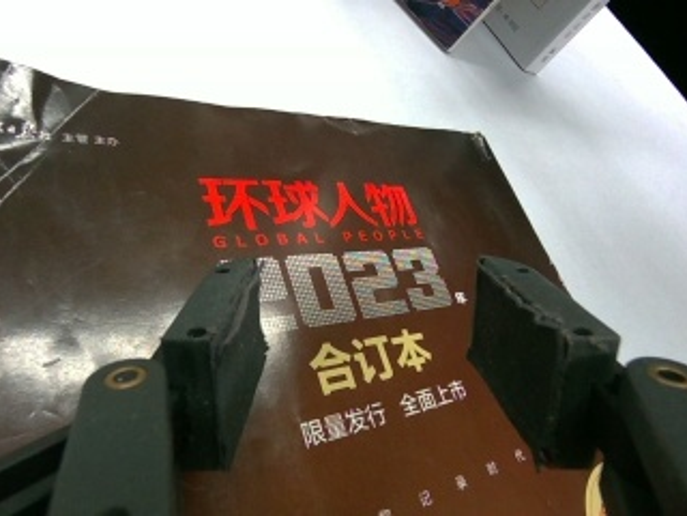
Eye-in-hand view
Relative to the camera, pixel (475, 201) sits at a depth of 0.202 metres.
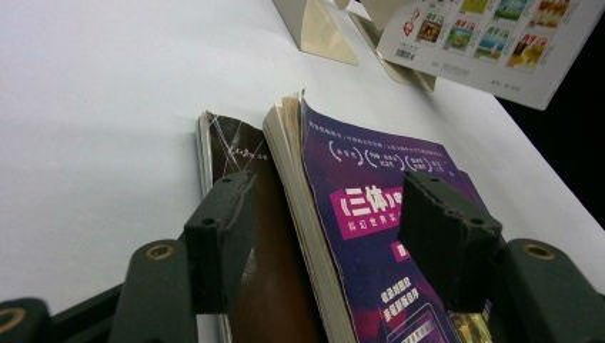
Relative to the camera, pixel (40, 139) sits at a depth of 0.126 metres.
